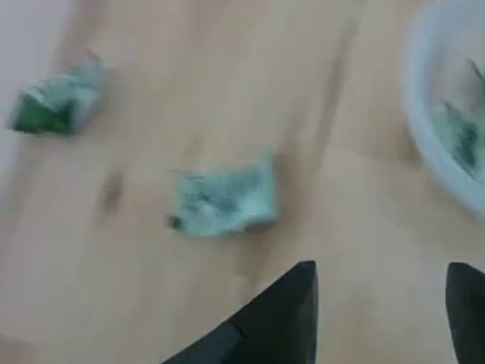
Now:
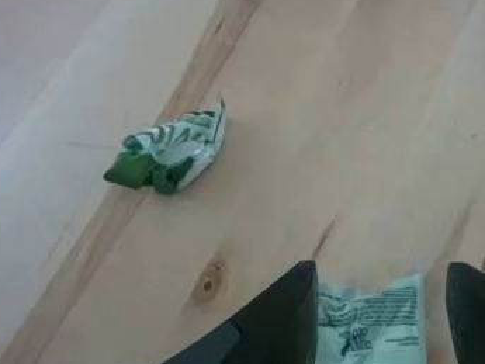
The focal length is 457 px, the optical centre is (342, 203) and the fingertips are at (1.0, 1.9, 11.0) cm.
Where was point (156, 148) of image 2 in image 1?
[48, 99]
